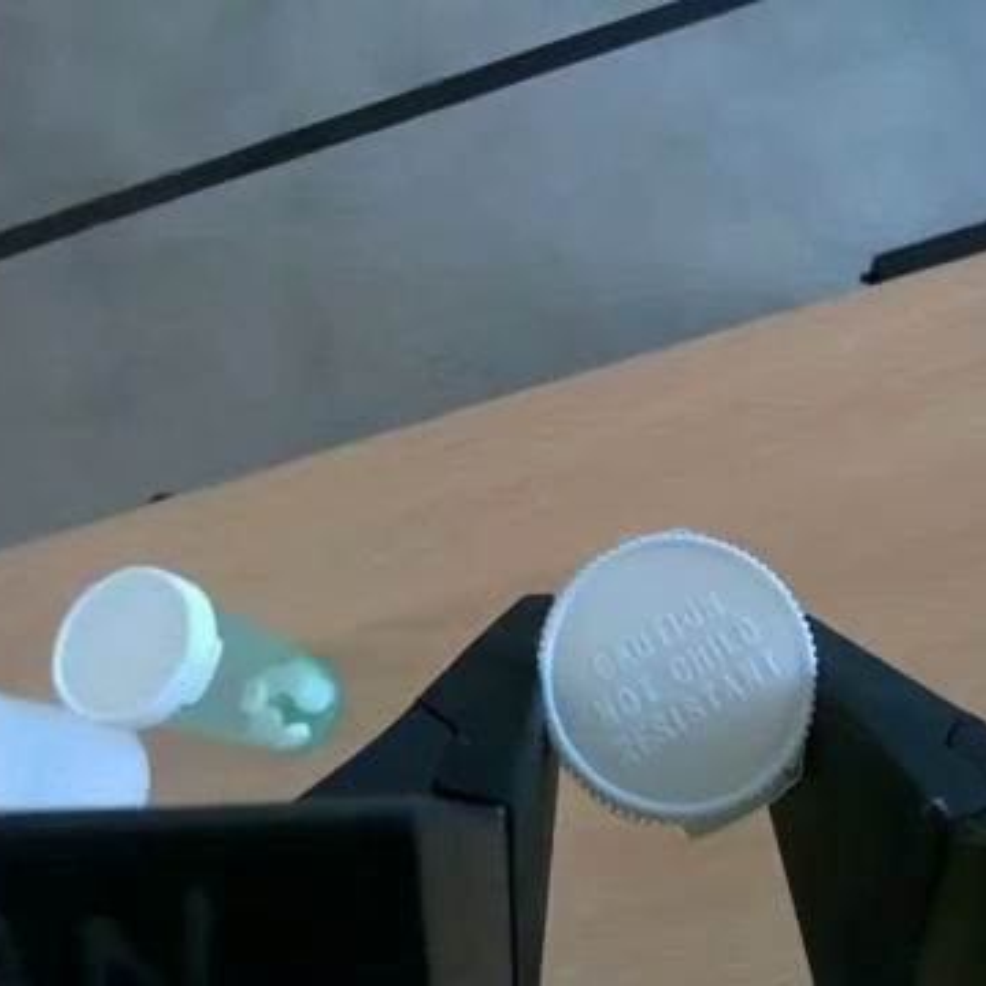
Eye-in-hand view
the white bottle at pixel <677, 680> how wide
~0.026 metres
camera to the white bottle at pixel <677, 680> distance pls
~0.084 metres
